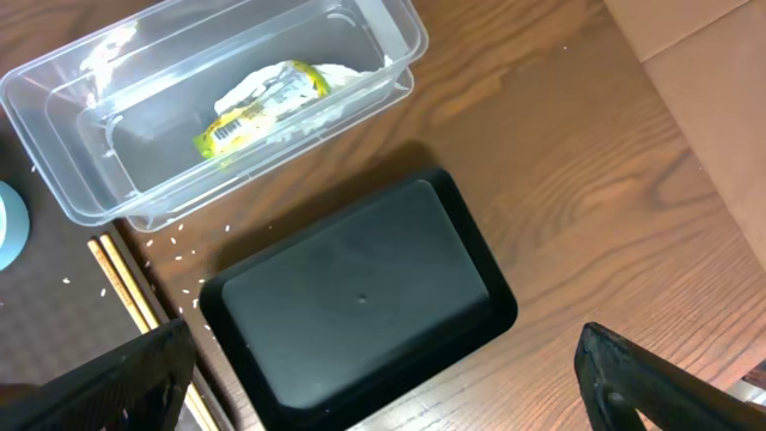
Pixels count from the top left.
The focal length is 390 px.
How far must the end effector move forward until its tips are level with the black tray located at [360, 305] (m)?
0.258m more.

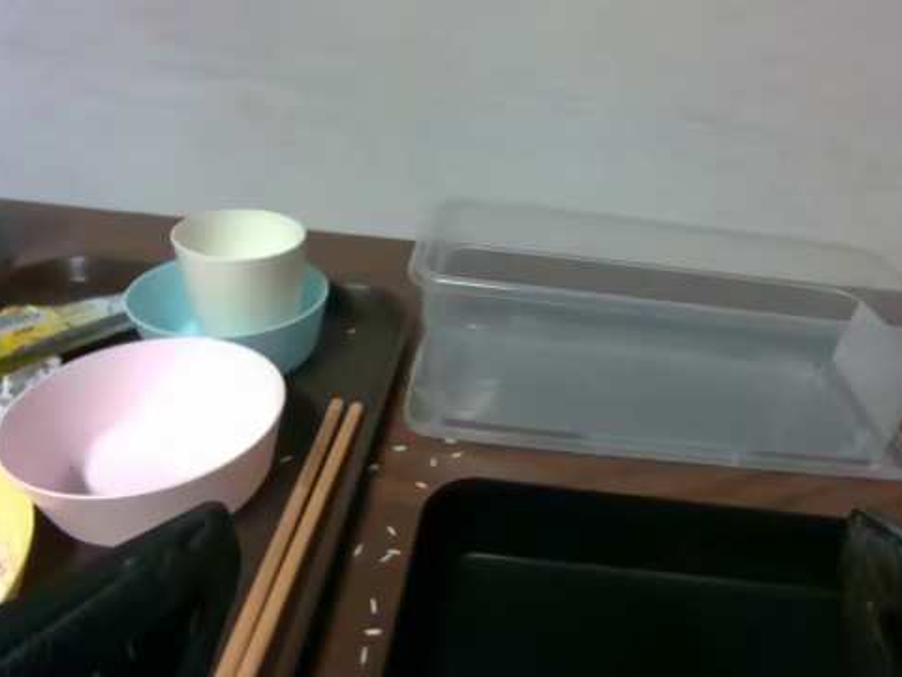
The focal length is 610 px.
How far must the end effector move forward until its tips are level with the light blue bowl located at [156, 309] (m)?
0.279m more.

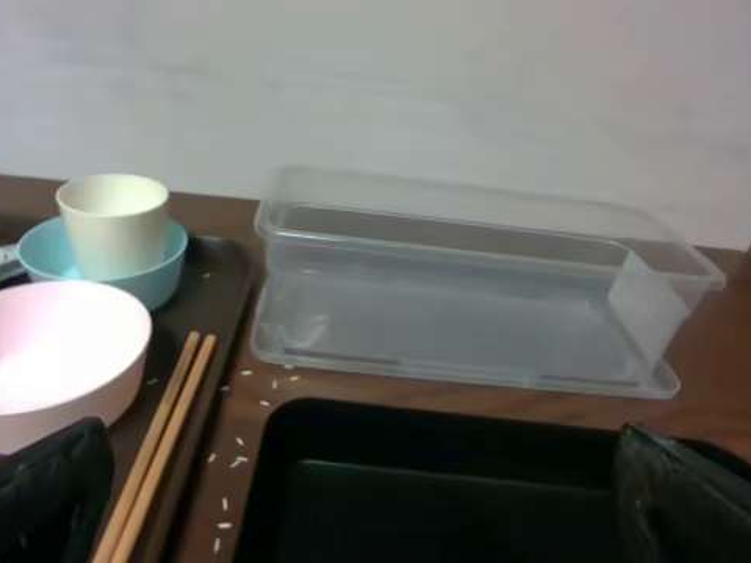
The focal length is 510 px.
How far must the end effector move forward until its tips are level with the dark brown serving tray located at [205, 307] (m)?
0.287m more.

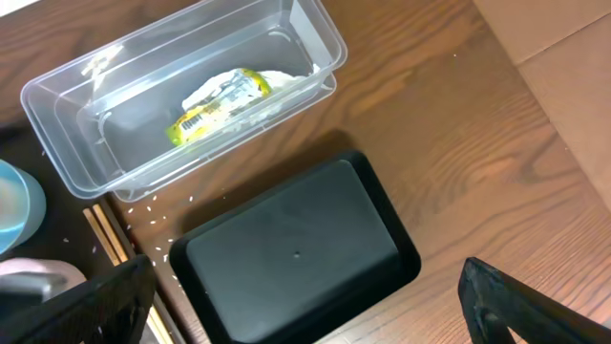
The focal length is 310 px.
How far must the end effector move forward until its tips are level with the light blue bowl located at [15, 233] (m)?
0.207m more.

